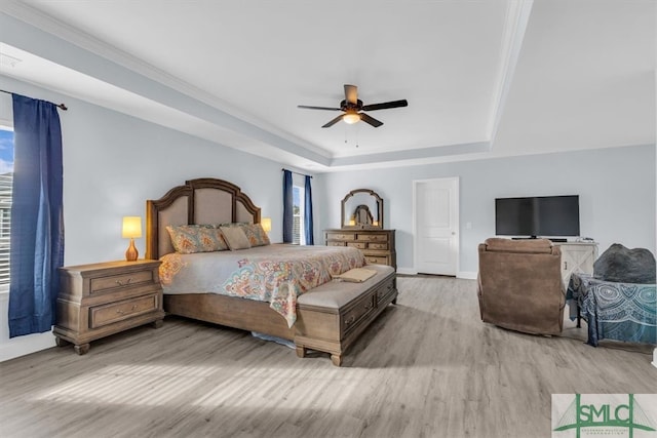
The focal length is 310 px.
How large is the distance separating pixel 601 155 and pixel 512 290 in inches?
154

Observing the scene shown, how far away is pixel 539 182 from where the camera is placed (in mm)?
5715

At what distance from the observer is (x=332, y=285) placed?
10.3 ft

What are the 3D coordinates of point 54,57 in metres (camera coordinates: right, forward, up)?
(-2.21, 2.47, 1.30)

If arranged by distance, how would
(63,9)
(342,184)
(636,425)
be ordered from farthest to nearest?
(342,184)
(63,9)
(636,425)

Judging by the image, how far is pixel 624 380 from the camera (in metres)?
2.31

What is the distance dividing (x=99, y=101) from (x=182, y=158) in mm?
1239

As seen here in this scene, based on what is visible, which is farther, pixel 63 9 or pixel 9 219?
pixel 9 219

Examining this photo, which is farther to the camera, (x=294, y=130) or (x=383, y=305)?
(x=294, y=130)

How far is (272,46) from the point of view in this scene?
2729 mm

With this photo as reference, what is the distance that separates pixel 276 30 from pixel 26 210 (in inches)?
109

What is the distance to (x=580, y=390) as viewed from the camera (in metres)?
2.20

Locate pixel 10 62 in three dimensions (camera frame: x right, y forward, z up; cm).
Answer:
(-256, 247, 127)

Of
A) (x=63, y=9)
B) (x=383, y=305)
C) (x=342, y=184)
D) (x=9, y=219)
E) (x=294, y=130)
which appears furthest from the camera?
(x=342, y=184)

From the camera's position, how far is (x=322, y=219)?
7836 millimetres

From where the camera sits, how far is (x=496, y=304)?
338 cm

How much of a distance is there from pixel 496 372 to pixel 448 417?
2.63 feet

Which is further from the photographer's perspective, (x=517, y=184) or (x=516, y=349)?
(x=517, y=184)

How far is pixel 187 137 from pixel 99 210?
5.23 ft

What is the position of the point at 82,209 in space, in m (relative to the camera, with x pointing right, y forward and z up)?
(-2.61, 3.25, 0.10)

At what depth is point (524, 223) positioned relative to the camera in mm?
5645

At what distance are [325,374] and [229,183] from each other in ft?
11.9

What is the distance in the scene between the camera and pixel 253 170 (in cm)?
573
